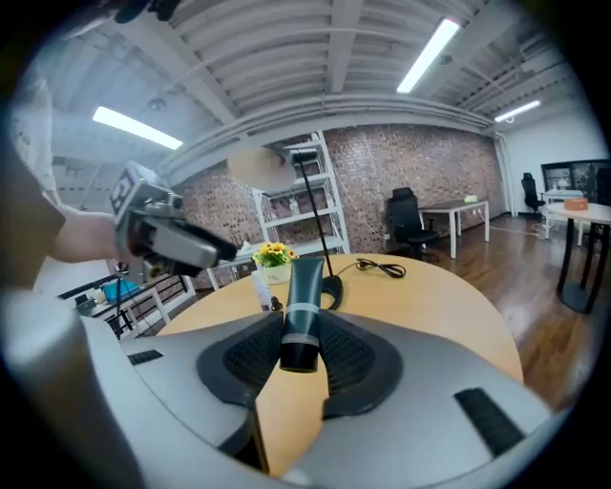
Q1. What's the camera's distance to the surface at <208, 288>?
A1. 273.8cm

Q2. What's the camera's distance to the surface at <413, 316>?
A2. 24.7cm

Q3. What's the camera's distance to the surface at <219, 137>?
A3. 183.0cm

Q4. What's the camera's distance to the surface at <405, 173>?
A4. 215.5cm

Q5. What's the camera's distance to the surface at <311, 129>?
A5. 212.9cm

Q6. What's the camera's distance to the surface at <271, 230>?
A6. 242.6cm

